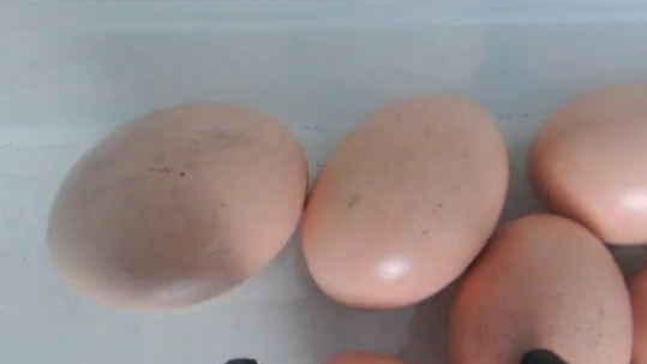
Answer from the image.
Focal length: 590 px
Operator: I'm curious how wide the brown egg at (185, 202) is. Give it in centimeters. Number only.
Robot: 5.5
